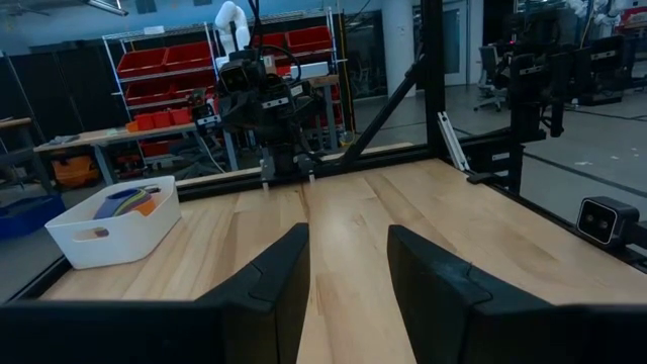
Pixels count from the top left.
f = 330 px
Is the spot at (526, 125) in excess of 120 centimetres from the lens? No
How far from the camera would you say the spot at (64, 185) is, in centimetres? 404 centimetres
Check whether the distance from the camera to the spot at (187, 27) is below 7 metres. Yes
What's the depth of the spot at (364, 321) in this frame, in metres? 0.33 metres
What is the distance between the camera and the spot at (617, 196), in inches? 88 inches
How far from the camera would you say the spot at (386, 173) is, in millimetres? 736 millimetres
